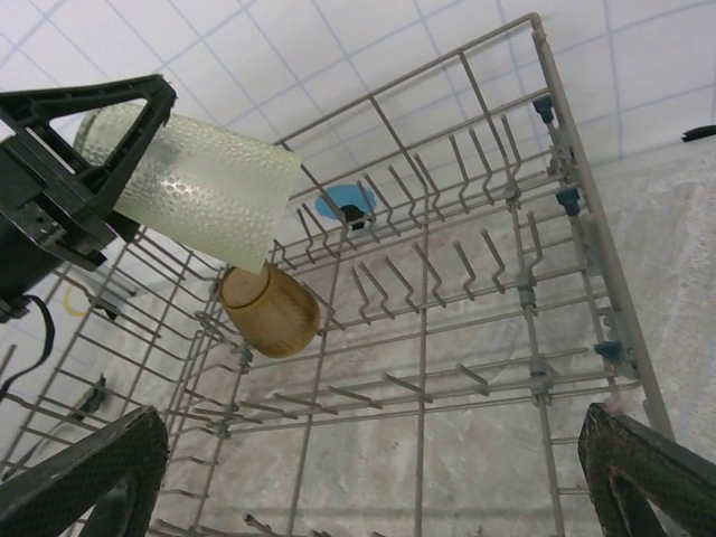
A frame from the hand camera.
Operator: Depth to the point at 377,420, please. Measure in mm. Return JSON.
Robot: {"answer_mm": 389}
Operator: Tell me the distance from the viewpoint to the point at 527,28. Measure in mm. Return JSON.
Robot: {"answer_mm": 365}
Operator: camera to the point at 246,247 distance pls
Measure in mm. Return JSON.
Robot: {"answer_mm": 247}
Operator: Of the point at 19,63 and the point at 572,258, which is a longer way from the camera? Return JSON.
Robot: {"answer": "point at 19,63"}
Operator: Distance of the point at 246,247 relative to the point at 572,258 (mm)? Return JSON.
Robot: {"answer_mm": 281}
